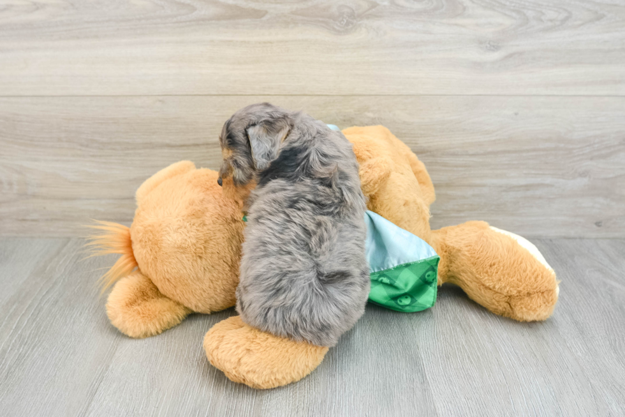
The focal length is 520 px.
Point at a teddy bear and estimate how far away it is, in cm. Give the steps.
Position in the image: (210, 257)
Opposite edges: (105, 276), (532, 247)
Apparent size = sqrt((532 - 105)^2 + (276 - 247)^2) = 428 px
Actual size: about 48.3 cm
Depth = focal length * actual size / apparent size = 520 * 48.3 / 428 = 58.7 cm
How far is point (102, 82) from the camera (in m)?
0.69
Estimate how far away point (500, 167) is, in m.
0.74
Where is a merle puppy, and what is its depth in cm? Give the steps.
Position in the image: (296, 223)
Opposite edges: (275, 106), (319, 344)
Apparent size = sqrt((319 - 275)^2 + (344 - 106)^2) = 242 px
Actual size: about 23.2 cm
Depth = focal length * actual size / apparent size = 520 * 23.2 / 242 = 49.9 cm
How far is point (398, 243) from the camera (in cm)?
56.2
